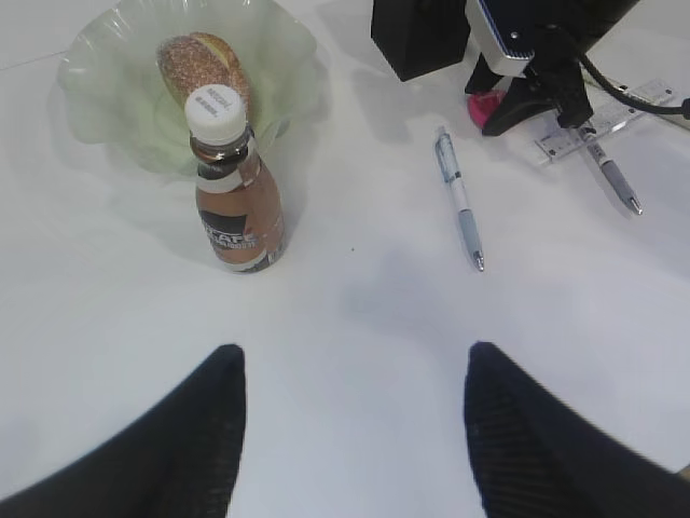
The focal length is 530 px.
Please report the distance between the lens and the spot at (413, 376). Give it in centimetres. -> 38.9
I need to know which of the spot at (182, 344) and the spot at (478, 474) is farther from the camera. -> spot at (182, 344)
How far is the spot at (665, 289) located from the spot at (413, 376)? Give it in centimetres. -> 21.9
